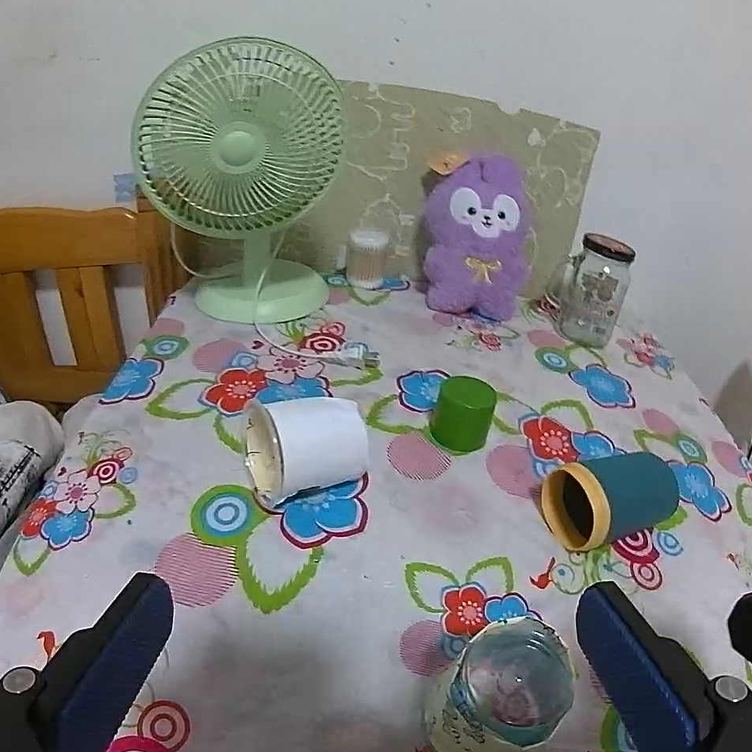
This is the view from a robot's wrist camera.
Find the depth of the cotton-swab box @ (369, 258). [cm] Roughly 62.7 cm from the viewpoint.
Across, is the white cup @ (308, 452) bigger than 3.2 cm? yes
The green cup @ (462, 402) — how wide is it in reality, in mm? Close to 49 mm.
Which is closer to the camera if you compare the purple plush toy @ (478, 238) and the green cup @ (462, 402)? Closer: the green cup
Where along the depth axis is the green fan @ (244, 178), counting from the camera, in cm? Maybe 40.5 cm.
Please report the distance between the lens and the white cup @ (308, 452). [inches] Estimated at 12.5 in.
